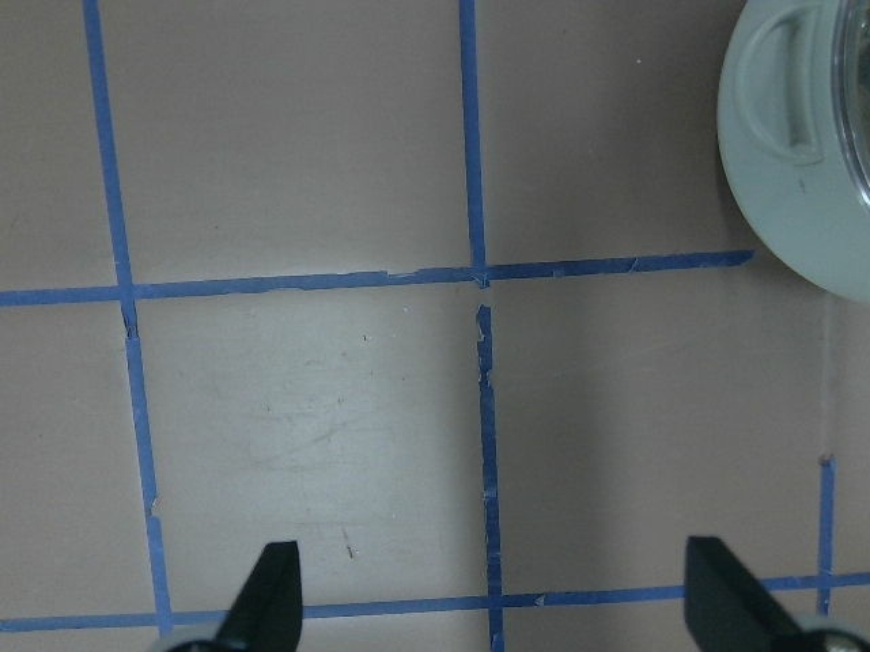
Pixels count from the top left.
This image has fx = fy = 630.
The pot handle at <789, 80> on the left side of the tool? (yes/no)
=> No
Along the gripper's pointing direction, how far is the fingertip plane from the pot handle at <789, 80>, in mm?
=> 184
